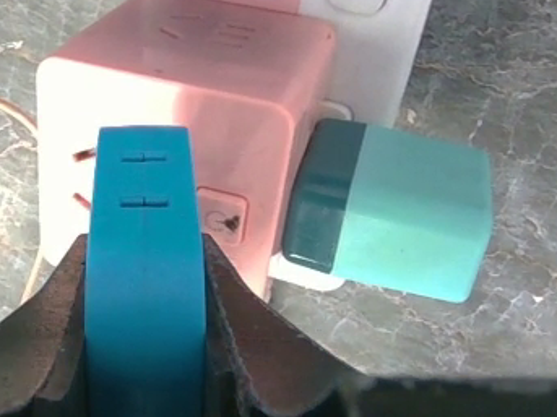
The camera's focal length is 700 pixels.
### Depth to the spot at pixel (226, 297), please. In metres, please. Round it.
0.11 m

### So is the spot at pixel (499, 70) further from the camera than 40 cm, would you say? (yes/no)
No

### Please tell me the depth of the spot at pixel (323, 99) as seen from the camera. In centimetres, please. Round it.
19 cm

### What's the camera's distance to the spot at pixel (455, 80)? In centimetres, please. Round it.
23 cm

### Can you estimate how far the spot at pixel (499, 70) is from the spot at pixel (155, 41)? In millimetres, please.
112 mm

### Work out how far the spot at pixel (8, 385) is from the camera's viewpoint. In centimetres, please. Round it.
7 cm

